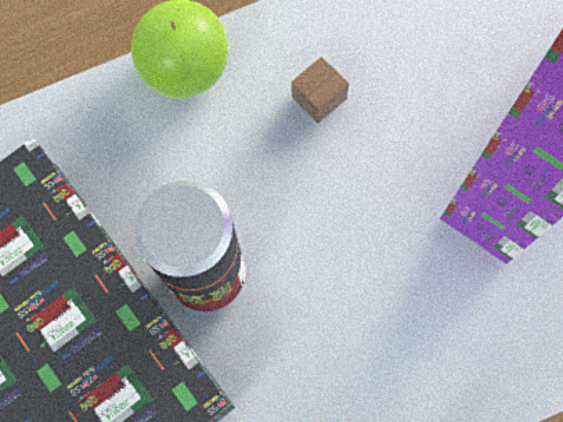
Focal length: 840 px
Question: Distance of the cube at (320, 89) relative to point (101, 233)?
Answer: Looks like 179 mm.

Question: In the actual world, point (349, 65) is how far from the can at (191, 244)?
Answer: About 232 mm, straight-line.

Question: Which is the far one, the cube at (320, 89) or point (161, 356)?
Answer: Farther: the cube at (320, 89)

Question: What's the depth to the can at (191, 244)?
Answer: I'd say 443 mm.

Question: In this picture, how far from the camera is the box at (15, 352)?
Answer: 505 mm or so.

